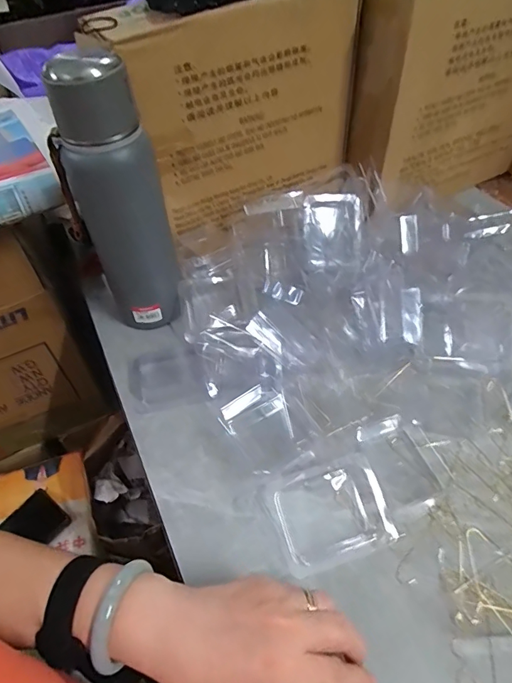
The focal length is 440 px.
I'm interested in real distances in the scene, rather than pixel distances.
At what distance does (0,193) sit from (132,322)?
7.57 inches

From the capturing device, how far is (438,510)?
380 millimetres

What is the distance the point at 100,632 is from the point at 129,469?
1.603 ft

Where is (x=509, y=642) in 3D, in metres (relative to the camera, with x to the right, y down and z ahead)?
(0.177, 0.212, 0.314)

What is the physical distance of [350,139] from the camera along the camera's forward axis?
59.5 centimetres

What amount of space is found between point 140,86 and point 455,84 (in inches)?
14.80

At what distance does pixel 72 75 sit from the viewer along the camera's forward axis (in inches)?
12.92

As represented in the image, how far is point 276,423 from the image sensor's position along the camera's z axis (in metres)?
0.43

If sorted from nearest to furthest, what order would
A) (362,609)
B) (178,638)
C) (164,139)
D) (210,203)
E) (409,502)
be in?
1. (178,638)
2. (362,609)
3. (409,502)
4. (164,139)
5. (210,203)

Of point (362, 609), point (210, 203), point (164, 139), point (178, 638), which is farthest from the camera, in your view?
point (210, 203)

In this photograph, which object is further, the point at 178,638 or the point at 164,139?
the point at 164,139

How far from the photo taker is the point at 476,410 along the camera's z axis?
0.44m

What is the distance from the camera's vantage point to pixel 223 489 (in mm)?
394

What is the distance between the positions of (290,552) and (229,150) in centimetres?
43.7

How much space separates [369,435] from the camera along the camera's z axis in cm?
42.6

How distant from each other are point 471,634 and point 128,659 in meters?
0.24

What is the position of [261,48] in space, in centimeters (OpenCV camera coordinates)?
(0.5, -30.5, 46.4)

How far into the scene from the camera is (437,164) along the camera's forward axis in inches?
24.84

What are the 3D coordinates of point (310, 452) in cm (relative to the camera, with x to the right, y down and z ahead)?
(5.1, 10.4, 41.1)

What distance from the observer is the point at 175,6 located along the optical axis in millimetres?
428

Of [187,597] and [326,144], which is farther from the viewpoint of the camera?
[326,144]

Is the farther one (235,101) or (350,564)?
(235,101)

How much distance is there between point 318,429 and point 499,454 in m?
0.16
